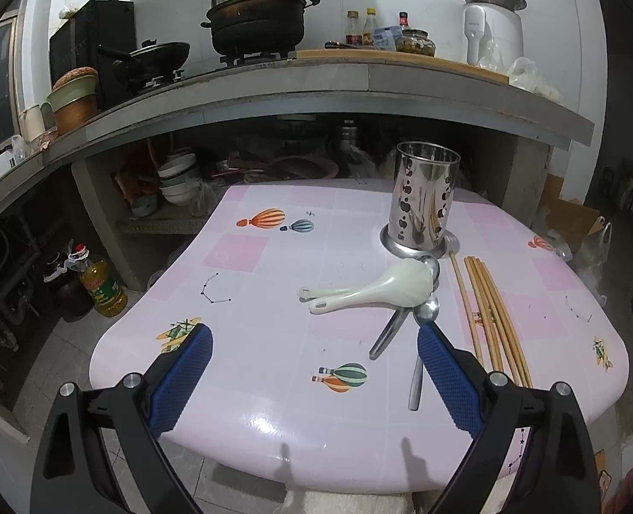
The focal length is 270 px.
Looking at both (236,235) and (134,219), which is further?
(134,219)

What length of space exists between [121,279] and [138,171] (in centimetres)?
53.5

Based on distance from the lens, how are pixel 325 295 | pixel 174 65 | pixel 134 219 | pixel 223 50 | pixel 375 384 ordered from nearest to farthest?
pixel 375 384
pixel 325 295
pixel 223 50
pixel 174 65
pixel 134 219

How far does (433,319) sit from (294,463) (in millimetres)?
238

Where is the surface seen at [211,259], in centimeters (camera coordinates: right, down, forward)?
(-17.8, 0.5, 42.6)

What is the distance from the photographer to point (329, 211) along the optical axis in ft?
1.724

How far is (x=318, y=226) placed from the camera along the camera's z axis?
1.611ft

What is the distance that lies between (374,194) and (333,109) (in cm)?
20.8

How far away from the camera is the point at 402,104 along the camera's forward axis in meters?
0.455

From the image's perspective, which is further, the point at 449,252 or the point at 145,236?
the point at 145,236

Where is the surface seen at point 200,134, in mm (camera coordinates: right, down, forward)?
(-539, -565, 1044)

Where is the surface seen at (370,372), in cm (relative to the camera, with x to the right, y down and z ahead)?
(5.8, 12.4, 26.1)

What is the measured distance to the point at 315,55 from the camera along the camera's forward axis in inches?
15.48

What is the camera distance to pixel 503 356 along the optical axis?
9.99 inches

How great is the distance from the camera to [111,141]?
1.834 ft

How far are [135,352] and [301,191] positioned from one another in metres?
0.461

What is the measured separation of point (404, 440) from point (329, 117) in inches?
38.46

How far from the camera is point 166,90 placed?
44.3 centimetres

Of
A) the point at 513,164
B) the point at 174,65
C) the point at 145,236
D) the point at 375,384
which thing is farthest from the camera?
the point at 145,236

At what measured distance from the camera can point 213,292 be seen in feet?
1.192

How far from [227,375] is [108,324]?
3.477 ft

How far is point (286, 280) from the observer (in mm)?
384

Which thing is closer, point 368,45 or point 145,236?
point 368,45
